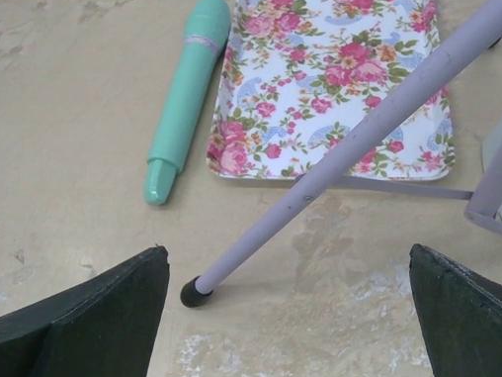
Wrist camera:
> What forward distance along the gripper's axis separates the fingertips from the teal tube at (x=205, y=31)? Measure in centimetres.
about 33.2 cm
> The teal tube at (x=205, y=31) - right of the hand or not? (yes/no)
no
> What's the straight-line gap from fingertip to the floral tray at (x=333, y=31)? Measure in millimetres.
about 376 mm
